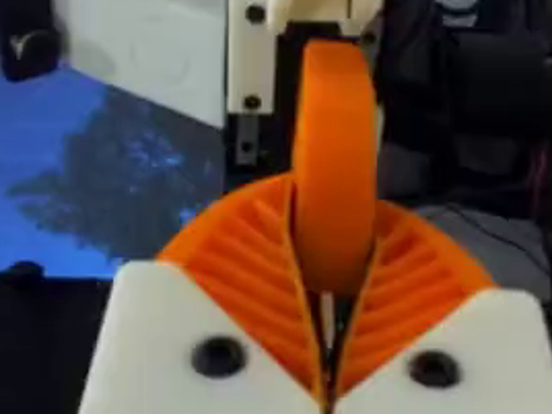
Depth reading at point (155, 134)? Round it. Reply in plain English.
From the viewpoint of this photo, point (155, 134) is 8 feet away.
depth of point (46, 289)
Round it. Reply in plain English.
The camera is separated from point (46, 289) by 6 feet.
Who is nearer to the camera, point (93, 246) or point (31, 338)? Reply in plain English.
Between point (31, 338) and point (93, 246), the nearer to the camera turns out to be point (31, 338).
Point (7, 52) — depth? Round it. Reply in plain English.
In this image, the depth of point (7, 52) is roughly 1 foot.
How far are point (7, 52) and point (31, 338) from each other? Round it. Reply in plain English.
distance from point (7, 52) to point (31, 338) is roughly 5 feet
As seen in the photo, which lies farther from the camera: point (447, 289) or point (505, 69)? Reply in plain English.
Looking at point (447, 289) and point (505, 69), the one further back is point (505, 69).
